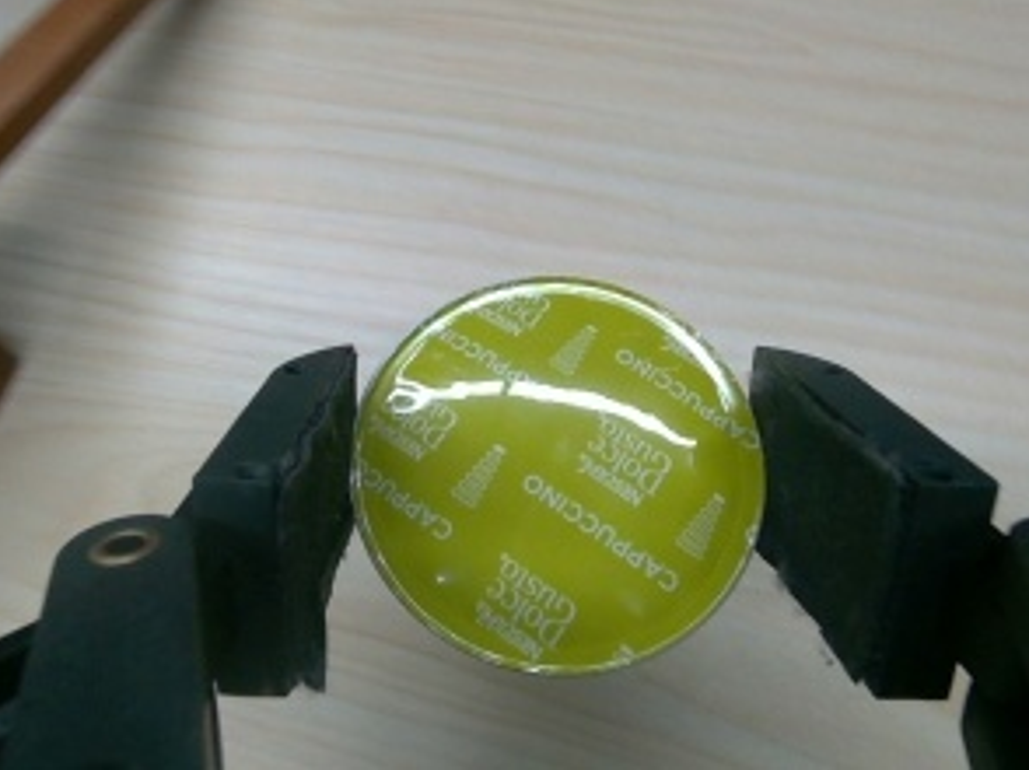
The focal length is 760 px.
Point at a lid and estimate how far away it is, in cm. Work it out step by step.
Position in the image: (561, 463)
Endpoints: (355, 474), (761, 474)
Span in pixels = 761 - 355 = 406 px
Real span ≈ 4.7 cm
Distance = focal length · real span / span in pixels = 760 · 4.7 / 406 = 8.8 cm
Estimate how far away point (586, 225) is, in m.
0.202
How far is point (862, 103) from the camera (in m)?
0.216
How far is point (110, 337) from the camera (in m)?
0.193
